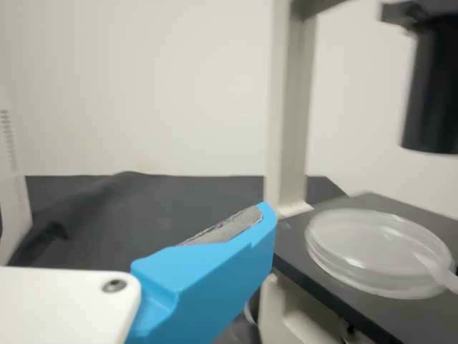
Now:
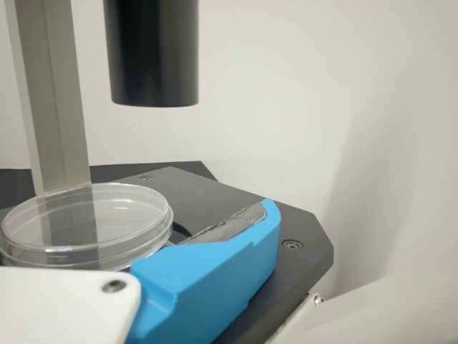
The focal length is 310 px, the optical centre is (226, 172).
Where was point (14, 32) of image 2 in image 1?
[279, 80]
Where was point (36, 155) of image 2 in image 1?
[276, 175]
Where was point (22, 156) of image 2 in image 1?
[173, 163]
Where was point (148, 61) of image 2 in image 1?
[452, 118]
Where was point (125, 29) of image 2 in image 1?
[437, 93]
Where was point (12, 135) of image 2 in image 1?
[169, 145]
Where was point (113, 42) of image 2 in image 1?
[418, 101]
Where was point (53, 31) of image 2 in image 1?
[303, 78]
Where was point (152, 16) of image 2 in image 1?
out of view
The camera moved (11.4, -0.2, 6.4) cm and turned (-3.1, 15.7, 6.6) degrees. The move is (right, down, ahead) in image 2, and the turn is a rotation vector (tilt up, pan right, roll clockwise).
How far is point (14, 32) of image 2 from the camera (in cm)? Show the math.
In image 1: (279, 80)
Lens distortion: small
Without the rotation = (279, 80) rotated by (3.1, -15.7, -6.6) degrees = (182, 61)
Shift in x = 182 − 14 = 168 px
Pixels from centre = 182 − 226 = -44 px
Depth = (focal length × move right − pixels from centre × move ahead) ÷ shift = (310 × 11.4 − (-44) × 6.4) ÷ 168 = (3534 − (-281.6)) ÷ 168 = 3815.6 ÷ 168 = 22.7 cm
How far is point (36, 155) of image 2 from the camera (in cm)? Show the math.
In image 1: (276, 175)
Lens distortion: small
Without the rotation = (276, 175) rotated by (3.1, -15.7, -6.6) degrees = (190, 157)
Shift in x = 190 − 36 = 154 px
Pixels from centre = 190 − 226 = -36 px
Depth = (focal length × move right − pixels from centre × move ahead) ÷ shift = (310 × 11.4 − (-36) × 6.4) ÷ 154 = (3534 − (-230.4)) ÷ 154 = 3764.4 ÷ 154 = 24.4 cm
